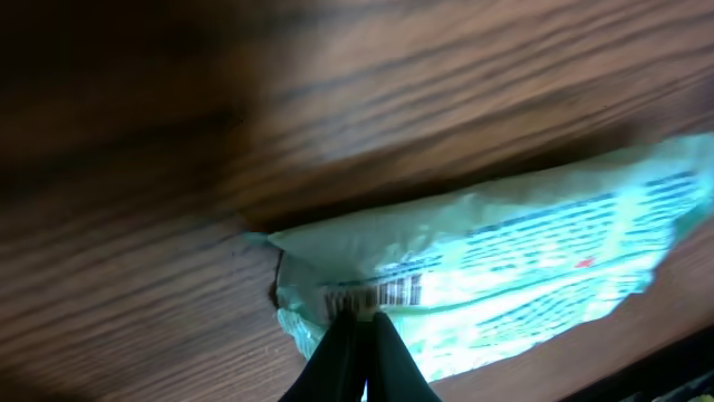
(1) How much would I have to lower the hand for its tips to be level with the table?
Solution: 0.7 in
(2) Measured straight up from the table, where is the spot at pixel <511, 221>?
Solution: 0.7 in
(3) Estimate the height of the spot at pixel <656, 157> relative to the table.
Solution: 0.7 in
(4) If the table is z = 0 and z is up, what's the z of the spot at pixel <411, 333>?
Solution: 0.8 in
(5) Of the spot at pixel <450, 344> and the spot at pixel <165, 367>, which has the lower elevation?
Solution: The spot at pixel <165, 367>
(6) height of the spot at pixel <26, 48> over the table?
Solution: 0.0 in
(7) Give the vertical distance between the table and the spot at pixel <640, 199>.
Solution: 0.9 in
